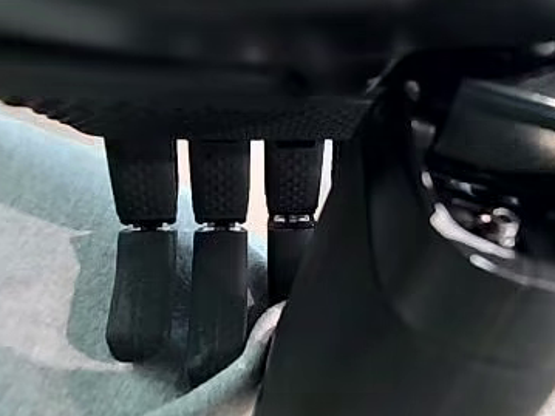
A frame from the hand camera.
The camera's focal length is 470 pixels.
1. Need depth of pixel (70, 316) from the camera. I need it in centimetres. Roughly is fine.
13 centimetres.
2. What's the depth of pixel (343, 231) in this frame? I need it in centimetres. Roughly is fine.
8 centimetres.
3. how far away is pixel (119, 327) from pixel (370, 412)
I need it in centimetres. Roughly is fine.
7 centimetres.
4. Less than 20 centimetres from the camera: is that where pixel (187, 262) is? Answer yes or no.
Yes.
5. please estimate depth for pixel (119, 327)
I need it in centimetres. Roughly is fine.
12 centimetres.
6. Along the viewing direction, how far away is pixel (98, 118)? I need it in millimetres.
76 millimetres.
